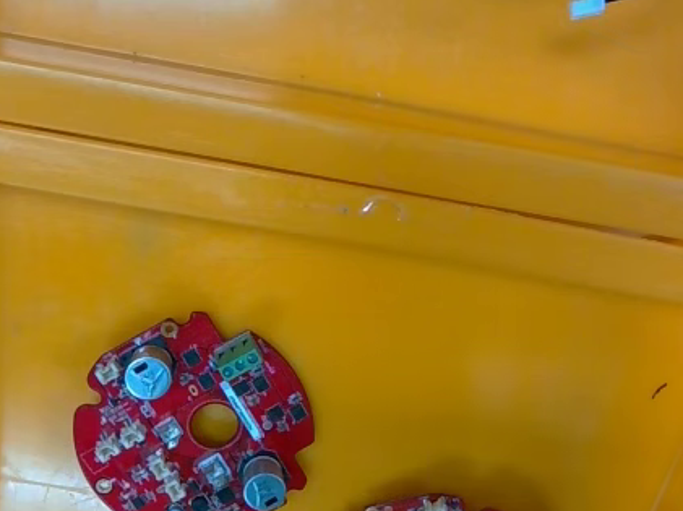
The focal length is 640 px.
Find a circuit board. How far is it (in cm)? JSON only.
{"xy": [150, 461], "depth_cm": 24.8}
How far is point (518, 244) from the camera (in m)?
0.164
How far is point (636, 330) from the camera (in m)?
0.239
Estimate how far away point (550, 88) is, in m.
0.210
